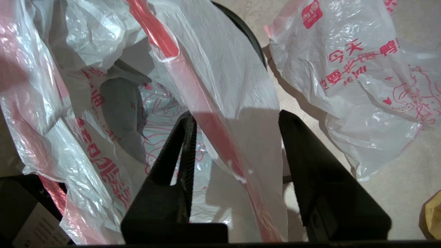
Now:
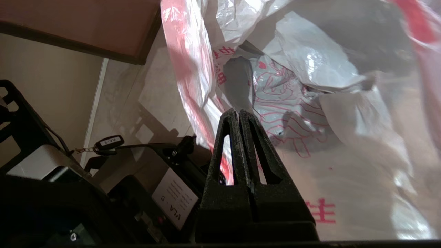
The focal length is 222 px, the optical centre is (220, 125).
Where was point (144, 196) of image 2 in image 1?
[0, 246]
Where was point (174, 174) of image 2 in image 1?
[44, 209]
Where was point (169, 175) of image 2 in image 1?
[37, 212]
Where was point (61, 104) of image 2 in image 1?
out of view
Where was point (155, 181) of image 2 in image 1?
[17, 222]
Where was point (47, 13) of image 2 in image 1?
out of view
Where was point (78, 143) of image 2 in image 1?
out of view
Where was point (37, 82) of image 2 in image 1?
out of view
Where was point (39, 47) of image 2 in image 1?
out of view
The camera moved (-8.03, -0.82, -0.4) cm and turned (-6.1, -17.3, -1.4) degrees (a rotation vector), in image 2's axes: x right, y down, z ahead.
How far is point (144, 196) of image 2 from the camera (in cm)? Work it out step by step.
Match in image 1: (0, 246)
Lens distortion: small
Corrected for the turn = (0, 246) rotated by (6.1, 17.3, 1.4) degrees = (109, 193)
Parallax in x = 109 - 144 = -35 px
Pixels from centre = 109 - 220 = -111 px
Depth = (focal length * move right - pixels from centre * move ahead) / parallax = (222 * (-8.03) - (-111) * (-0.4)) / (-35) = (-1782.66 - 44.4) / (-35) = -1827.06 / (-35) = 52.2 cm
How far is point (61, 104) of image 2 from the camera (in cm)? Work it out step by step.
Match in image 1: out of view, so can't triangulate
Depth by eye: about 88.4 cm
